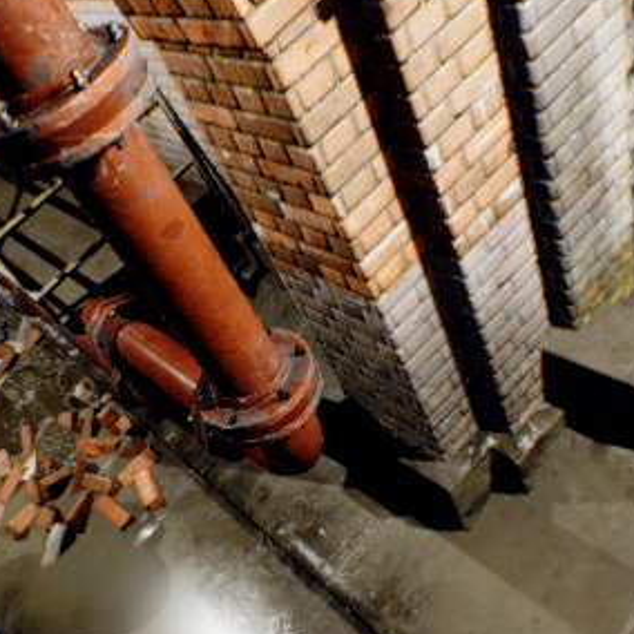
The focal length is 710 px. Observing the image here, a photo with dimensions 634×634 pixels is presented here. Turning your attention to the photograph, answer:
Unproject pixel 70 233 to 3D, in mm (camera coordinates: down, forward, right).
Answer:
(-625, 5584, -1955)

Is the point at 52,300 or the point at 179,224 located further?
the point at 52,300

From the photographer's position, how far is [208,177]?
16.5ft

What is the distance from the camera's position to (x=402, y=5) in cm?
211

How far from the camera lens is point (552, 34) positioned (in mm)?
2403

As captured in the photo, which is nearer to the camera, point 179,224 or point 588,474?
point 179,224

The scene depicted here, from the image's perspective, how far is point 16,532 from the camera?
189 inches

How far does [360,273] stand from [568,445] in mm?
1482

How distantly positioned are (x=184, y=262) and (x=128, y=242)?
0.48ft

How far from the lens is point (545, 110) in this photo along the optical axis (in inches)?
99.3

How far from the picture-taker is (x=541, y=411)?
339 centimetres

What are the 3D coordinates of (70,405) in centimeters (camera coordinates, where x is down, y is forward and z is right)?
(74, 566, -204)

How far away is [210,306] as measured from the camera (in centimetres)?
187

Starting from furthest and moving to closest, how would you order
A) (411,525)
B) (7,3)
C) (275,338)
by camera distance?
(411,525) > (275,338) > (7,3)

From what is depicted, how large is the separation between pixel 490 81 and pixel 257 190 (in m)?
0.86

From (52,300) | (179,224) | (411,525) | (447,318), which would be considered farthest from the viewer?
(52,300)

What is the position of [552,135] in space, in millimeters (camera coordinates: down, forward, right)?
(-587, 2598, 776)

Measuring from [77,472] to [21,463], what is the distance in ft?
2.10

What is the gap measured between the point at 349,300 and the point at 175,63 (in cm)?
104

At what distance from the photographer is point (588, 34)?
253cm

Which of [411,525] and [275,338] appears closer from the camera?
[275,338]

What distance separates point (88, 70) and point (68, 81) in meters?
0.05

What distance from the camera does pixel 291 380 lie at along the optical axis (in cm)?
210
